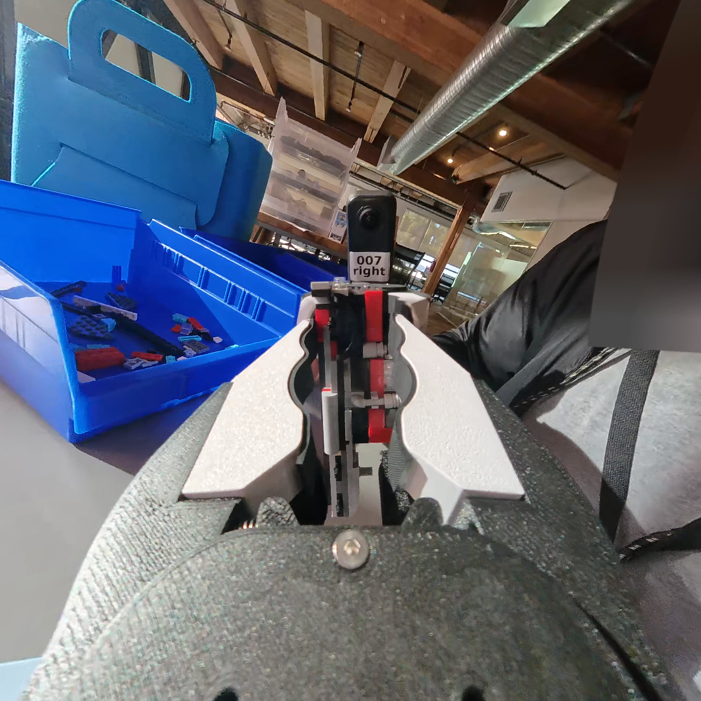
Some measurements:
Q: How far does point (431, 480) sit from point (193, 226), in m? Tell me briefly.
A: A straight line from point (193, 226) to point (431, 480) would be 0.546 m long.
Q: Give an estimate of the distance between point (35, 18) and point (202, 384). Use m. Tell me briefly.
A: The straight-line distance between point (35, 18) and point (202, 384) is 5.972 m.
Q: Estimate the depth separation of point (1, 243) relative to point (431, 480). Use m. Tell me briefly.
A: Seen from the camera, point (1, 243) lies further off than point (431, 480) by about 0.237 m.
